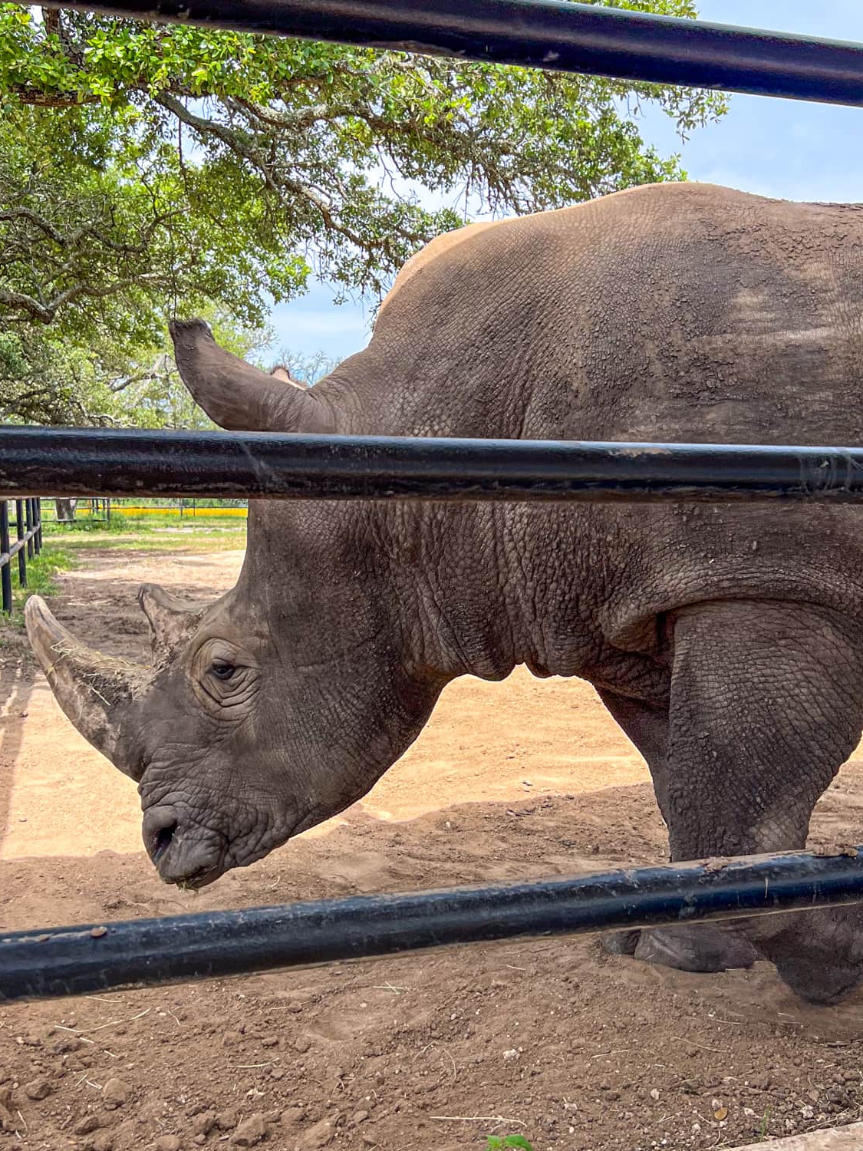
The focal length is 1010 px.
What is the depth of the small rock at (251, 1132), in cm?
249.6
